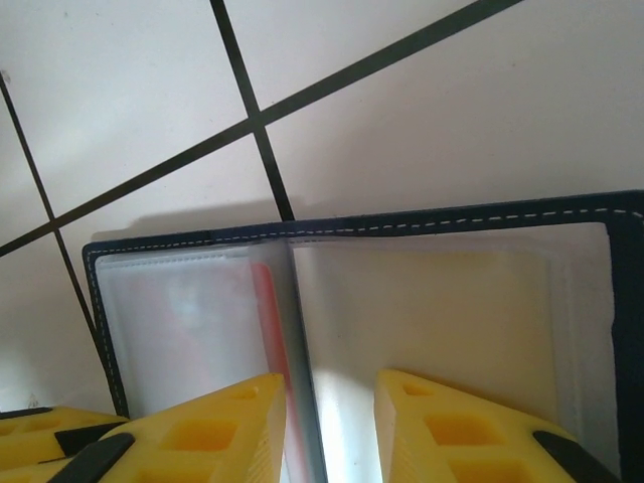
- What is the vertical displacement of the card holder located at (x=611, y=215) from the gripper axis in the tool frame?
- 4.5 cm up
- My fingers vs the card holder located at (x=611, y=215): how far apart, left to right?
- 5.0 cm to the right
